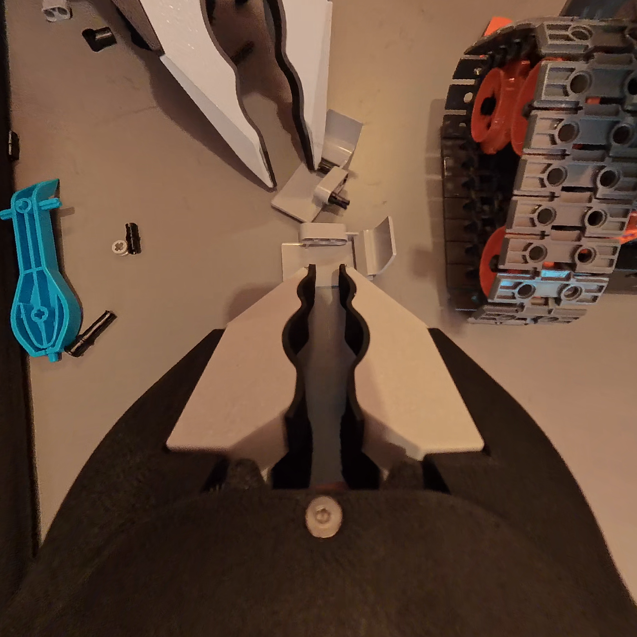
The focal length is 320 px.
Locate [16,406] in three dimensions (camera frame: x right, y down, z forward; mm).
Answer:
(-131, 37, 144)

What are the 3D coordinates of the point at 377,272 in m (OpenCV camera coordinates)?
(0.028, -0.023, 0.146)

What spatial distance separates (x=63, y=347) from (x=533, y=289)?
197mm

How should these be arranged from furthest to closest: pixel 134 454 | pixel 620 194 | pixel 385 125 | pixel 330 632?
pixel 385 125 > pixel 620 194 > pixel 134 454 > pixel 330 632

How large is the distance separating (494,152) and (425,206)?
40 mm

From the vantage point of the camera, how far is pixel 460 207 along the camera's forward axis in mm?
155

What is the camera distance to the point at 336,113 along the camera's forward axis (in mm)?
172

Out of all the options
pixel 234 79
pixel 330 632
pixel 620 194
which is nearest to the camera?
pixel 330 632

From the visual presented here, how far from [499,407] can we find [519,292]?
5.8cm

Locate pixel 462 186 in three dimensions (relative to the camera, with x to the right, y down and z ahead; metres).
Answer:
(0.075, -0.070, 0.157)

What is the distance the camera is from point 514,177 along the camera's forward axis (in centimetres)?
15.1

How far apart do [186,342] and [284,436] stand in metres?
0.099

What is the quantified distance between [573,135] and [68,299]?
0.208 m

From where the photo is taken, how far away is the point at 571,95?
0.084 m

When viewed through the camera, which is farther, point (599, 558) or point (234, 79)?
point (234, 79)

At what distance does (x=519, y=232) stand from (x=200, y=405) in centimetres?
10.8

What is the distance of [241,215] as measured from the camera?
0.164 meters

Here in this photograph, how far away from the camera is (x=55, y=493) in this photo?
0.472 ft

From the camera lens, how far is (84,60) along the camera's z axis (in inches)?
7.34

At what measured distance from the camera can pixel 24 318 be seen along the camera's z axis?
149 mm

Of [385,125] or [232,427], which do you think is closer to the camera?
[232,427]

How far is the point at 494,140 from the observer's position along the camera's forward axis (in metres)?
0.140
